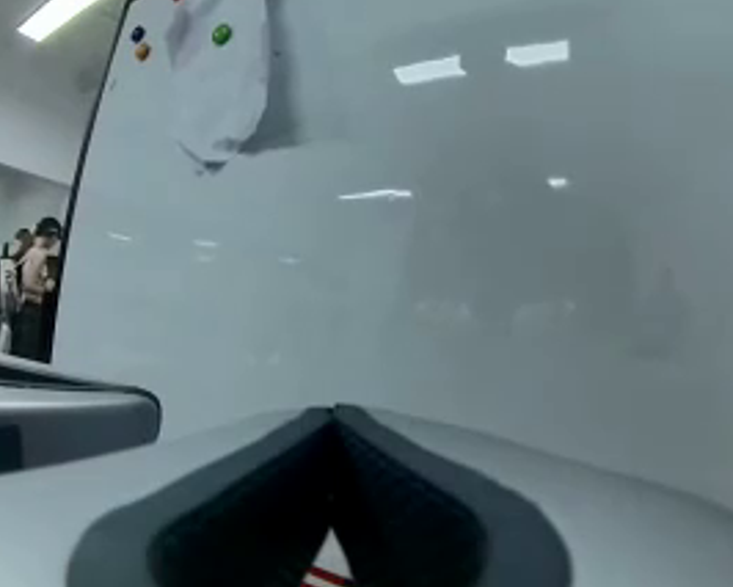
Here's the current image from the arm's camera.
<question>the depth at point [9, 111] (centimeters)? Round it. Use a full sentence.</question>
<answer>The estimated depth of point [9, 111] from the camera is 290 centimeters.</answer>
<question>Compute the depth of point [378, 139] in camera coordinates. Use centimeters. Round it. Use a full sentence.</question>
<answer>The distance between the lens and point [378, 139] is 36 centimeters.</answer>
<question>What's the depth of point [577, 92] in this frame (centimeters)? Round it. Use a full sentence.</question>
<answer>The estimated depth of point [577, 92] from the camera is 28 centimeters.</answer>
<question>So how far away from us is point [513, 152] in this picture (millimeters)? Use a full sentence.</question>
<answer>Relative to the camera, point [513, 152] sits at a depth of 305 millimeters.</answer>
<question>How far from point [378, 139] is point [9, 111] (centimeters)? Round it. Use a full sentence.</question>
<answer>The real-world distance between point [9, 111] and point [378, 139] is approximately 451 centimeters.</answer>
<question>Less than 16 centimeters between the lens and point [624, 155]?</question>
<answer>no</answer>
